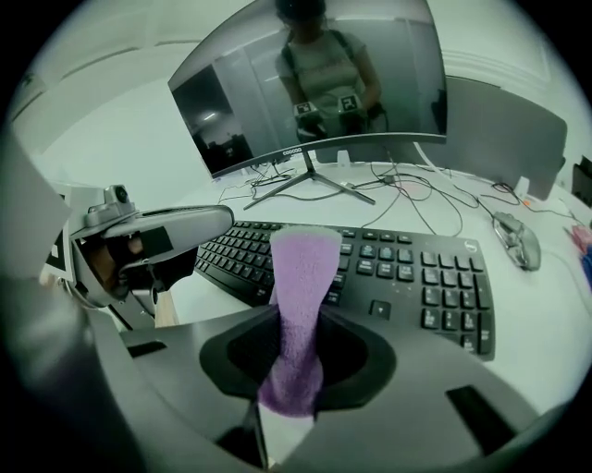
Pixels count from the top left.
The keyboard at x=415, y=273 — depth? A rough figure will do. 0.10 metres
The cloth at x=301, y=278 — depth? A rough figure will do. 0.09 metres
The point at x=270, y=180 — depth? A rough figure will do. 0.54 metres
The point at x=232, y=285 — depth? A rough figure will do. 0.16 metres
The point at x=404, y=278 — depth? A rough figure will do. 0.10 metres
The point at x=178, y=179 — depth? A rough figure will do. 1.24 metres
